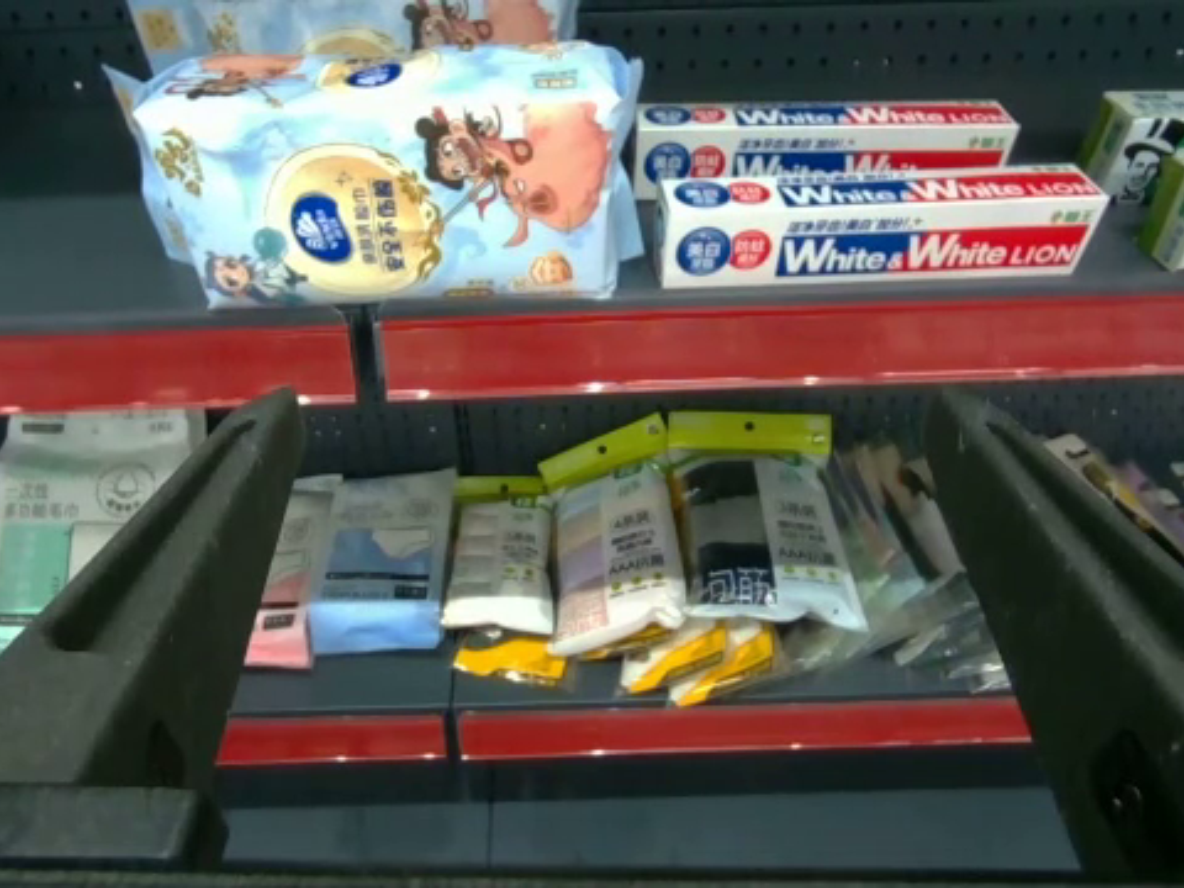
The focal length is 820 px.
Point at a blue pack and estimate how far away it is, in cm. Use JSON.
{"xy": [413, 173], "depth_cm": 35.6}
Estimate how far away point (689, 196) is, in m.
0.392
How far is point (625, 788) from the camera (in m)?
1.012
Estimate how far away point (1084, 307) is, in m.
0.405
